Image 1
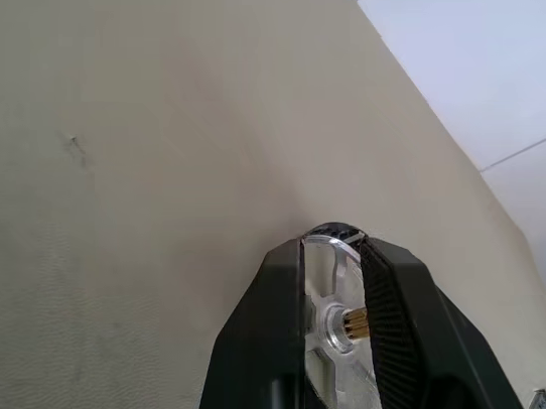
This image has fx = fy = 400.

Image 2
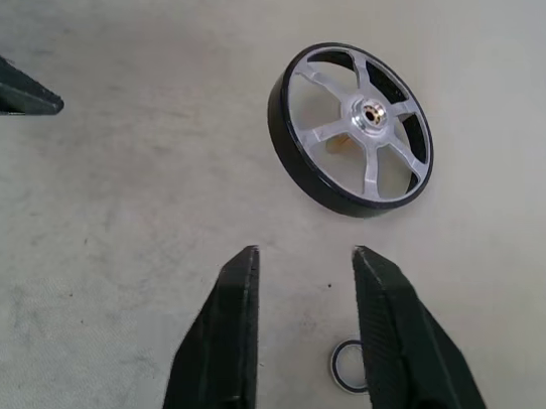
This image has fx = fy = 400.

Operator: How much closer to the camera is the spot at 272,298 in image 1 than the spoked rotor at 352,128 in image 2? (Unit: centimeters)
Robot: 10
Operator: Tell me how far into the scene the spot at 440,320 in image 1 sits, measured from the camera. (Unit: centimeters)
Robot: 6
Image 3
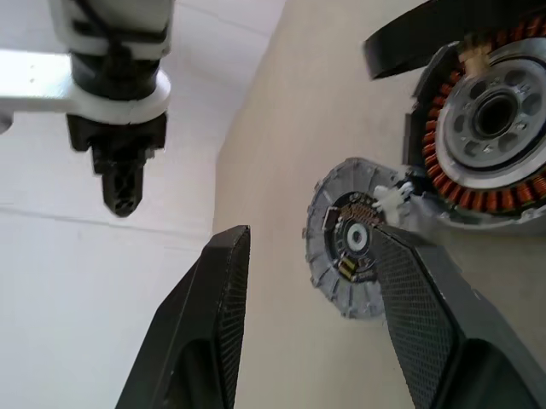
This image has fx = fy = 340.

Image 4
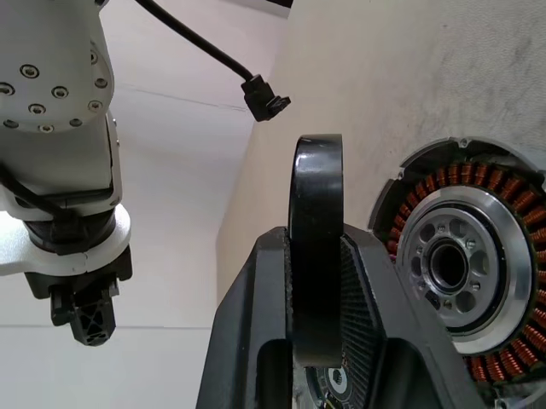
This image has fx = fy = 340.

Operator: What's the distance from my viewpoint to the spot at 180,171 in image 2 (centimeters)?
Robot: 18
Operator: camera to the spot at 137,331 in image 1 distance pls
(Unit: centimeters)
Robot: 10
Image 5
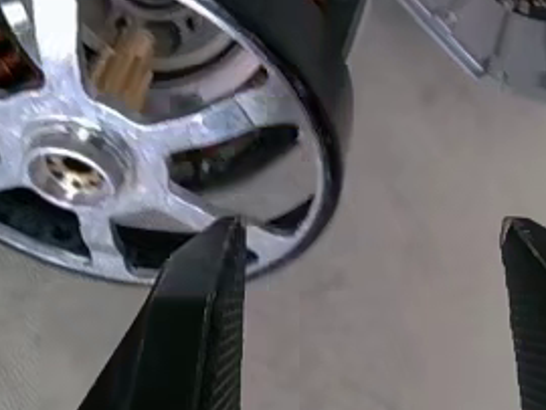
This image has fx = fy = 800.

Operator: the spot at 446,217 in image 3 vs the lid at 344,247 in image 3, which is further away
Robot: lid at 344,247 in image 3
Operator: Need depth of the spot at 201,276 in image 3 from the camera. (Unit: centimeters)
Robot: 7
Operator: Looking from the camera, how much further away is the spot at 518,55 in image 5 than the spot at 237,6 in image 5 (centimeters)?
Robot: 7
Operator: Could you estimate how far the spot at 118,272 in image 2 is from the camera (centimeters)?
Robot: 15
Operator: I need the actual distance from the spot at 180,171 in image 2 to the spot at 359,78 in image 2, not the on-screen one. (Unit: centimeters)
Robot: 10
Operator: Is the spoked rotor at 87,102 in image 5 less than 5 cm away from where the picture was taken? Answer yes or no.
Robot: no
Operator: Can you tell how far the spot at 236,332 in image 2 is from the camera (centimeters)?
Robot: 7
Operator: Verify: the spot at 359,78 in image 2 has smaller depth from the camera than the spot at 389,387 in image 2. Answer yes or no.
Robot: no
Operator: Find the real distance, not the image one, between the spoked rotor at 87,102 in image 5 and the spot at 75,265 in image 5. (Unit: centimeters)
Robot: 4
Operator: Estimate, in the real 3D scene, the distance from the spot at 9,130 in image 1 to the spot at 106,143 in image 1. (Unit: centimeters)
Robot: 3
